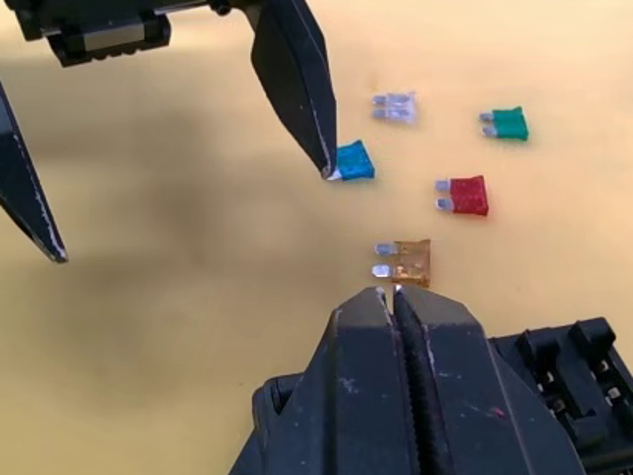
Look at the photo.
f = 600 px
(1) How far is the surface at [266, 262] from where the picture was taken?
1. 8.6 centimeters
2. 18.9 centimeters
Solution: 2. 18.9 centimeters
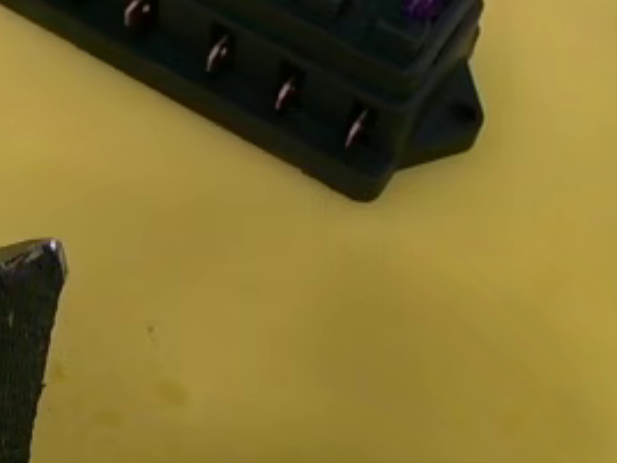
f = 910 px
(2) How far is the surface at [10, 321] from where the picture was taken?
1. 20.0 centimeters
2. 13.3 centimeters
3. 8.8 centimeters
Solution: 3. 8.8 centimeters
